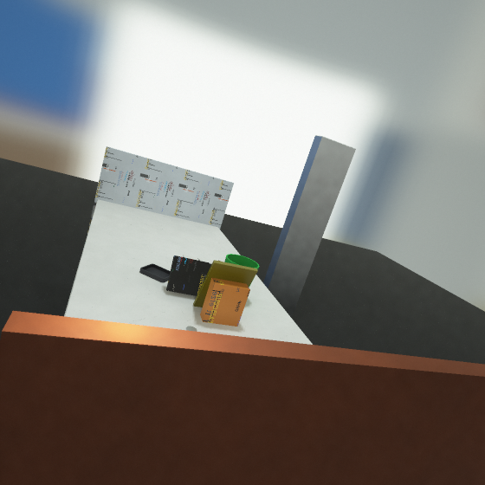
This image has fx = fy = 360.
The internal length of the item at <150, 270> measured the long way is 7 centimetres.
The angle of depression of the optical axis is 14 deg.
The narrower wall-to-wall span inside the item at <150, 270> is 6 centimetres.
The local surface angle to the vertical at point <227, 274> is 21 deg.
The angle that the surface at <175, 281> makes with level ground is 67 deg.
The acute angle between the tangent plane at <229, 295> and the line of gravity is 0 deg.
